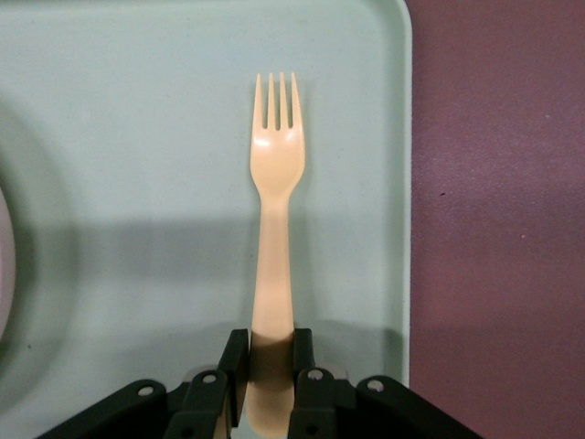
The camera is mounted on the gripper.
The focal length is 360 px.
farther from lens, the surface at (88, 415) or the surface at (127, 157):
The surface at (127, 157).
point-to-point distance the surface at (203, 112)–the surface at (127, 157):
4.4 centimeters.
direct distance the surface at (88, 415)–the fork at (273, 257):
8.4 centimeters.
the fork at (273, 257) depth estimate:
15.5 centimeters.
